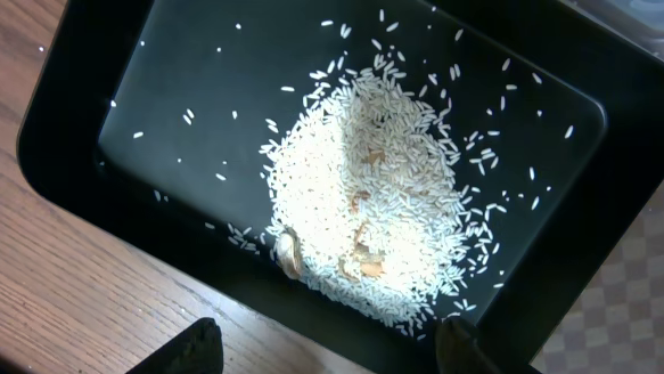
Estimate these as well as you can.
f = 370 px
the black tray at <617, 91> offset above or below gripper aim (wrist camera) (mm) ... 43 up
forward distance from the gripper tips along the tool axis to the black tray at <617, 91> (mm) ... 119
the black tray at <617, 91> L-R distance from jaws (mm) ... 146 right
